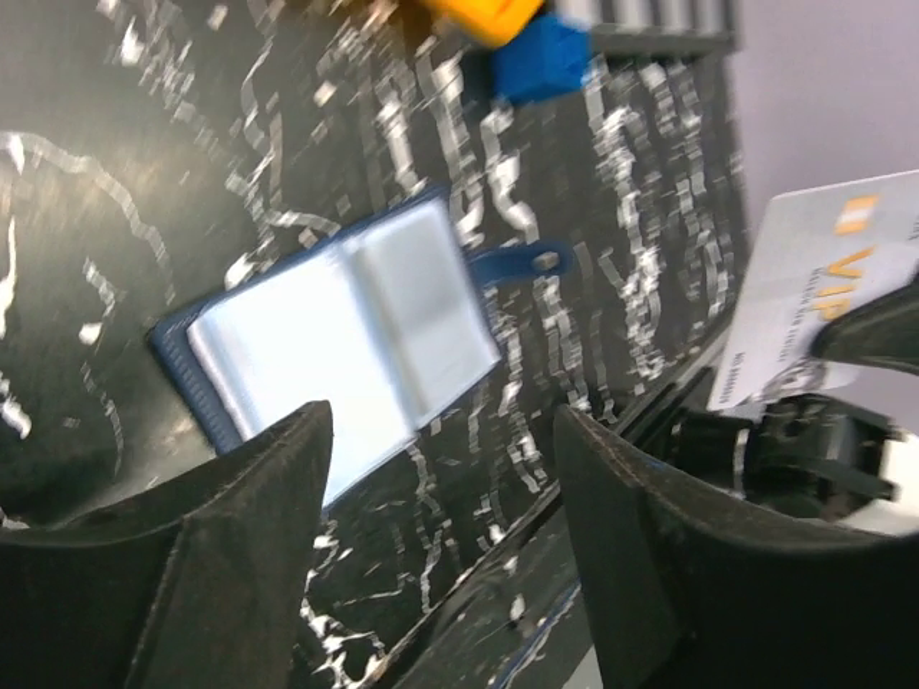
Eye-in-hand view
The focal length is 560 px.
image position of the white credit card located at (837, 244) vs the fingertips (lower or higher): higher
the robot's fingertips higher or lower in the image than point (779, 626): higher
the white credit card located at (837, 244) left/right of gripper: right
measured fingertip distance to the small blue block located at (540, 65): 8.8 inches
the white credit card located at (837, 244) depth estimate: 6.0 inches
